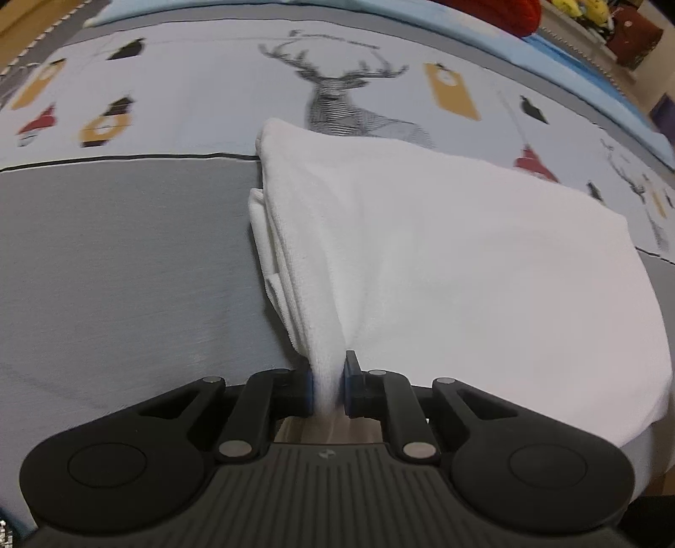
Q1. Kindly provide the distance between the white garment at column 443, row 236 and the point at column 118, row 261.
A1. 22.7cm.

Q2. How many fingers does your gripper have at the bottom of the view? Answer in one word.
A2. Two

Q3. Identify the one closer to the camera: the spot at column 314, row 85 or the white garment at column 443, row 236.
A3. The white garment at column 443, row 236.

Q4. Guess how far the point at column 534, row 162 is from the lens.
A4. 30.4cm.

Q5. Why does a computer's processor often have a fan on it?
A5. The fan blows away heat so the processor doesn't get too hot while it works.

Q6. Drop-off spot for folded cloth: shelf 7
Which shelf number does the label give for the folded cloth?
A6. The label says the folded cloth goes on shelf 7.

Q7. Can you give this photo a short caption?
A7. A black gripper pinches a piece of white cloth on a surface covered with grey and deer-printed fabric.

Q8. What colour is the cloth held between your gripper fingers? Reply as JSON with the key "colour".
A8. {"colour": "white"}

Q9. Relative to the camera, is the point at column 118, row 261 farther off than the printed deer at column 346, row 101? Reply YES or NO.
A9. NO.

